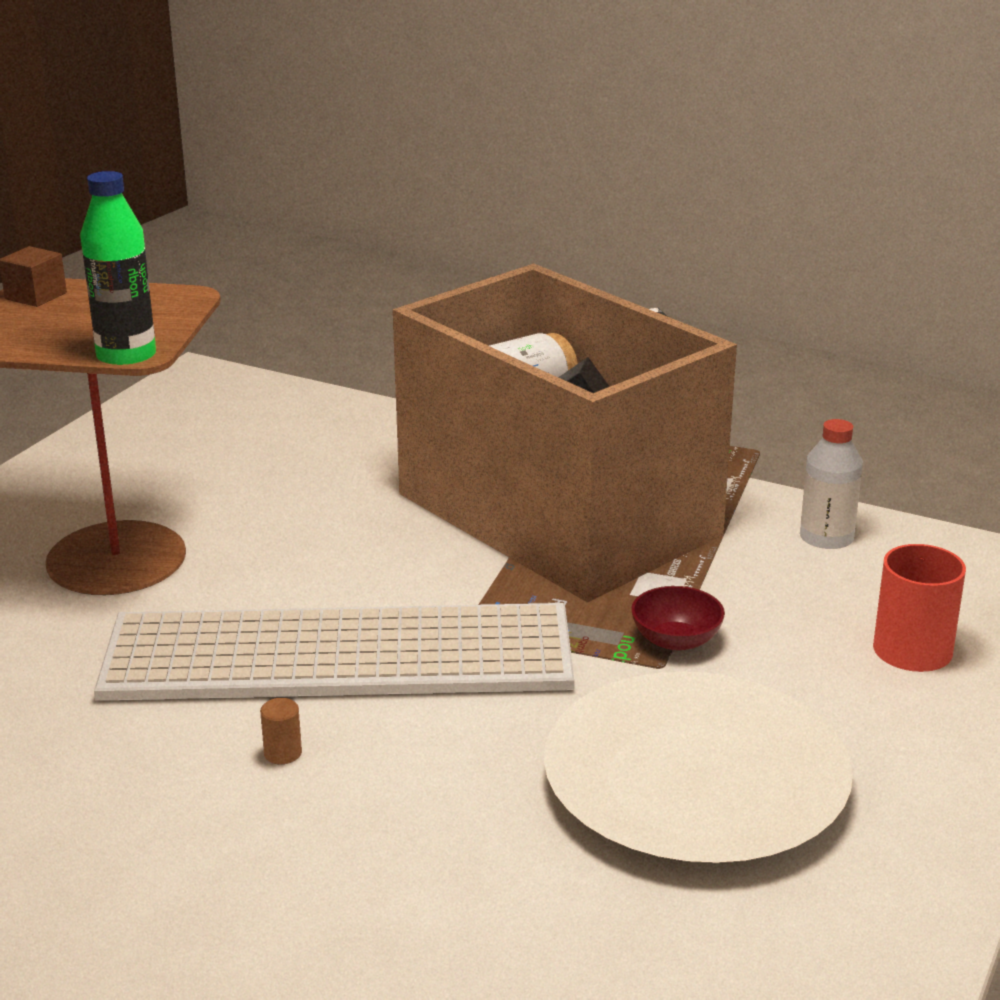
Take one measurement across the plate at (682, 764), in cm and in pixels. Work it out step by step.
True span ~ 25.4 cm
Endpoints: (545, 751), (851, 782)
Span in pixels = sqrt((851 - 545)**2 + (782 - 751)**2) = 308 px
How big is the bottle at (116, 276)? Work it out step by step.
True span ~ 17.1 cm
Endpoints: (103, 172), (128, 363)
Span in pixels = sqrt((128 - 103)**2 + (363 - 172)**2) = 193 px
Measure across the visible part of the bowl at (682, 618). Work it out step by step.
True span ~ 8.5 cm
Endpoints: (633, 618), (723, 618)
Span in pixels = 723 - 633 = 90 px
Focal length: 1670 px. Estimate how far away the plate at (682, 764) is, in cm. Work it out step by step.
Depth = focal length * true span / span in pixels = 1670 * 25.4 / 308 = 137.7 cm
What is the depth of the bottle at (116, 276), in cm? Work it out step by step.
Depth = focal length * true span / span in pixels = 1670 * 17.1 / 193 = 148.0 cm
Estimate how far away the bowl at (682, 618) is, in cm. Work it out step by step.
Depth = focal length * true span / span in pixels = 1670 * 8.5 / 90 = 157.7 cm
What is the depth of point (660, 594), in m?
1.619
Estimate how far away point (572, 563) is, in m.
1.652
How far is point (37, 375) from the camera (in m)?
4.103
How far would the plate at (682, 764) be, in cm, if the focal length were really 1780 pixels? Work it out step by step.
Depth = focal length * true span / span in pixels = 1780 * 25.4 / 308 = 146.8 cm
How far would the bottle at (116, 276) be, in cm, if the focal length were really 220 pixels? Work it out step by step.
Depth = focal length * true span / span in pixels = 220 * 17.1 / 193 = 19.5 cm
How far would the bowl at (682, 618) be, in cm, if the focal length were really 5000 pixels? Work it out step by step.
Depth = focal length * true span / span in pixels = 5000 * 8.5 / 90 = 472.2 cm
